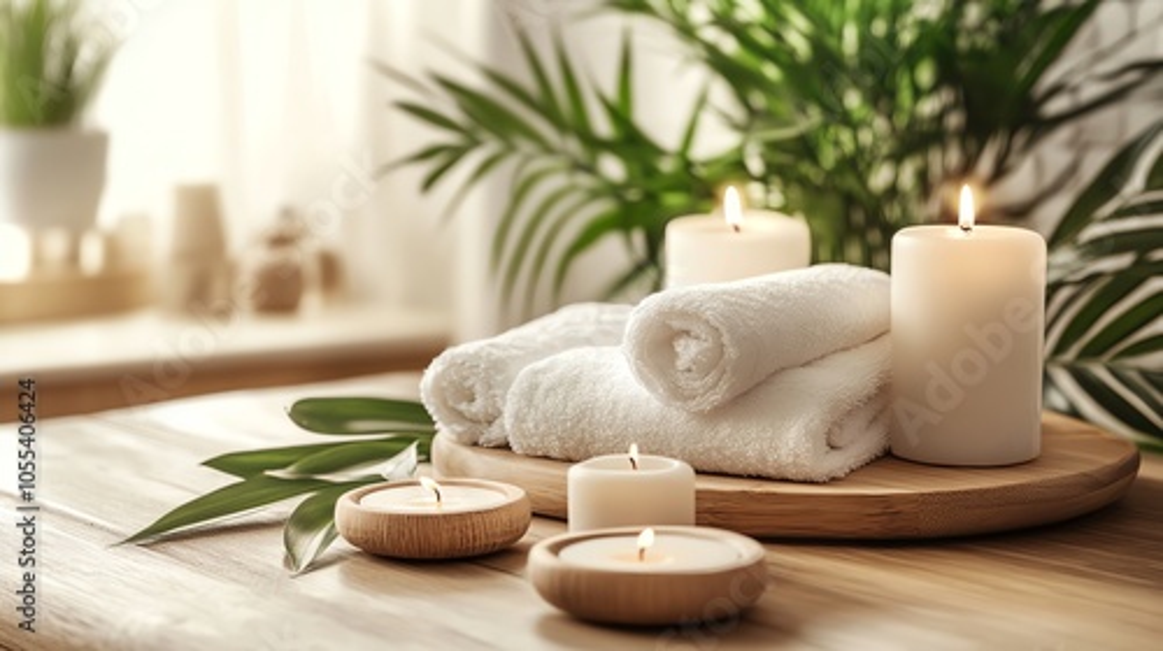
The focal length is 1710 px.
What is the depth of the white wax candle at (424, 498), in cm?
101.2
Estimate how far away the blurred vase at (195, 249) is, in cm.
265.0
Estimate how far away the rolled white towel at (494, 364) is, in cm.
115.6
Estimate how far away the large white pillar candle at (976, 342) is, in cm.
108.2
